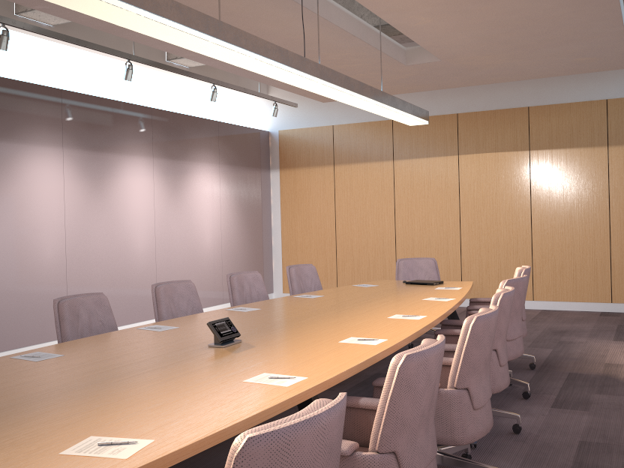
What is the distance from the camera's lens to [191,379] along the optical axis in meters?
2.94

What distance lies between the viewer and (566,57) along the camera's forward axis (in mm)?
6996

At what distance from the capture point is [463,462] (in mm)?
3485

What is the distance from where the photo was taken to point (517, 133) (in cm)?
994

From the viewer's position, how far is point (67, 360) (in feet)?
11.3

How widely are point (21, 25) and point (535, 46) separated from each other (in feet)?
15.7

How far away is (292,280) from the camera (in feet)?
22.9

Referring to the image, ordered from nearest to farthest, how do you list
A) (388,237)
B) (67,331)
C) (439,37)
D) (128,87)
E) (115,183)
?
(67,331) < (439,37) < (115,183) < (128,87) < (388,237)

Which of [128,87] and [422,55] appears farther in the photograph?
[128,87]

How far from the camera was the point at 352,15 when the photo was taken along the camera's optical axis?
596 centimetres

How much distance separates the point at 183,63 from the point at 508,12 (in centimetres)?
557

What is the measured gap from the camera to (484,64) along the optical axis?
23.8ft

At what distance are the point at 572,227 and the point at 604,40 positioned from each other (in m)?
3.88

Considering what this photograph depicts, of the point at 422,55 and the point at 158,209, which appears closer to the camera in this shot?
the point at 422,55

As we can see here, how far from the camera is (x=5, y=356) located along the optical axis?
3606 mm

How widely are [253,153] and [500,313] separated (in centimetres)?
790

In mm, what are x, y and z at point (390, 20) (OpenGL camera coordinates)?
(660, 1797, -5554)

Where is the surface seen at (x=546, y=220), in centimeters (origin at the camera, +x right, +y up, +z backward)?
(348, 21, -979)

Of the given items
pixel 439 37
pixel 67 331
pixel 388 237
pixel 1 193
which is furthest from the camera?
pixel 388 237

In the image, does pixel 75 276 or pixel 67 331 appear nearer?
pixel 67 331

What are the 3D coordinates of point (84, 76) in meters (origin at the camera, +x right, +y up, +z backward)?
(-2.92, 2.02, -8.58)

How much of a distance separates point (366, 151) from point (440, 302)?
6131mm

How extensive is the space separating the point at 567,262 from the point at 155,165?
6087 millimetres
